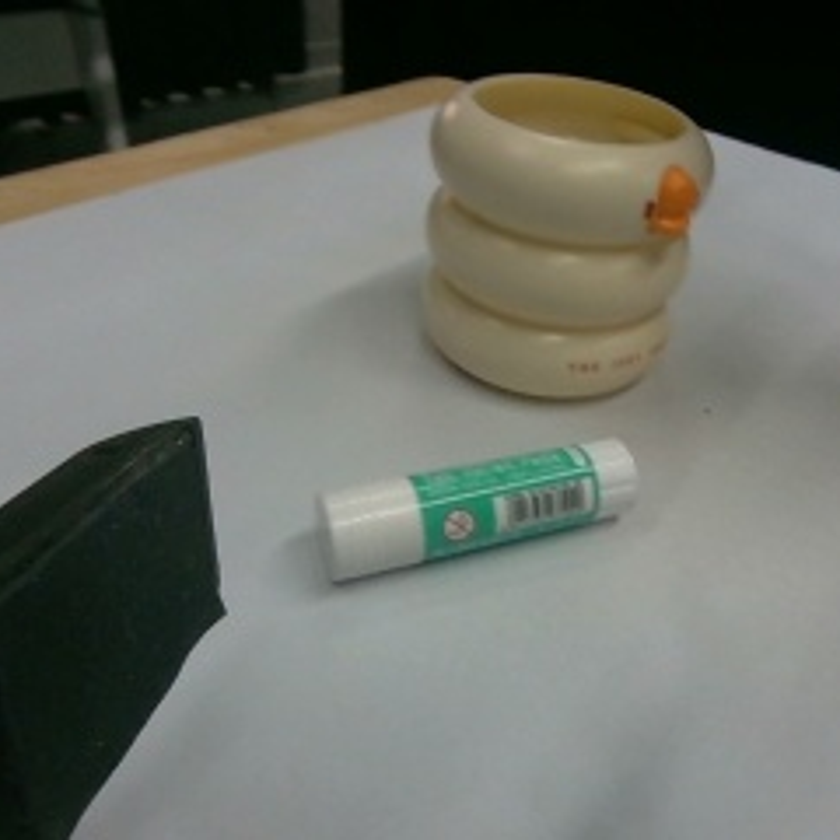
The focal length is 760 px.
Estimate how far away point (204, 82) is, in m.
2.29
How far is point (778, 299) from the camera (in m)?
0.39
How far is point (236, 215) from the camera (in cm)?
39.1
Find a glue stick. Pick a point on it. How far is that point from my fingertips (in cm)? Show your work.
Where the fingertips would meet: pixel (579, 471), depth ≈ 11.4 cm
Glue stick: pixel (407, 519), depth ≈ 21.0 cm
Forward = object depth − fingertip depth = 21.0 − 11.4 = 9.6 cm
Right of the fingertips ≈ -3.9 cm
Down from the fingertips ≈ 2.0 cm
Distance = √(forward² + right² + down²) = √(9.6² + (-3.9)² + 2.0²) = 10.6 cm
